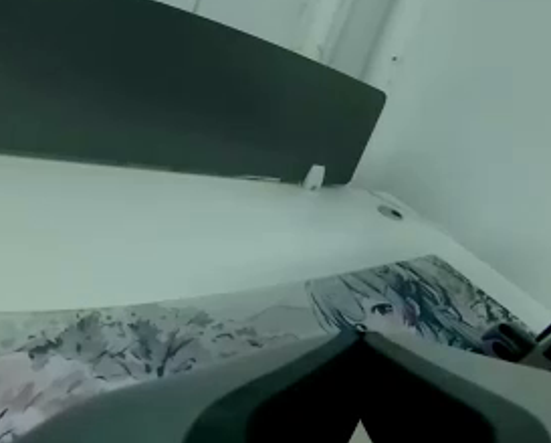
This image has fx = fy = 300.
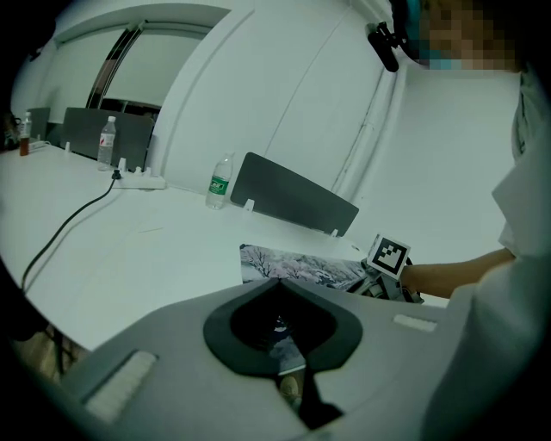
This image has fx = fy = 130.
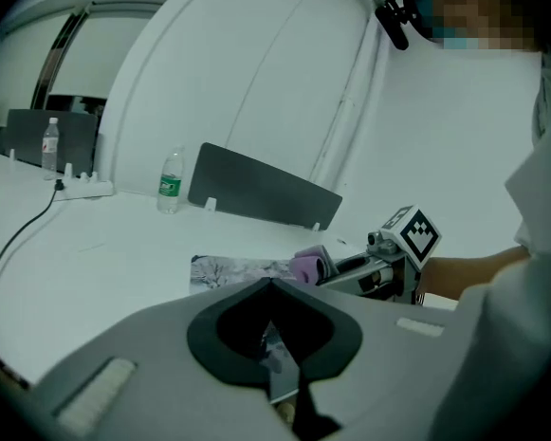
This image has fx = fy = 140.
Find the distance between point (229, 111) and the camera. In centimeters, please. 49.3 centimeters
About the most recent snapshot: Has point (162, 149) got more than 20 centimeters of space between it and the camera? yep
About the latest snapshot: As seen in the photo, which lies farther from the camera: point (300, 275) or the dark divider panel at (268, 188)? the dark divider panel at (268, 188)
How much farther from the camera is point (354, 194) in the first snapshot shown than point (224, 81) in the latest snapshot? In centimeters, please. 30.7 centimeters
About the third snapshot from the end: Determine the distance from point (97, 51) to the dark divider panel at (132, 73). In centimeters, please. 5.6 centimeters
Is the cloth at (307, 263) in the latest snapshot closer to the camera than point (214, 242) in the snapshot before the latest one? yep
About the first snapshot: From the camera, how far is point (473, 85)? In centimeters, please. 58.5 centimeters
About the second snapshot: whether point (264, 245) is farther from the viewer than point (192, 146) nope
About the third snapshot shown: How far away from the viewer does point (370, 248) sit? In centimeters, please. 21.9 centimeters
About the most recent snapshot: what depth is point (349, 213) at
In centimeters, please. 94.5 centimeters
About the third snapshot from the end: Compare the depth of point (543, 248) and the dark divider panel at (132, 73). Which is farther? point (543, 248)
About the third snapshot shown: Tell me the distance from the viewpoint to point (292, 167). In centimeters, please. 74.8 centimeters
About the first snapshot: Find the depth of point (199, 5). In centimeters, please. 47.6 centimeters
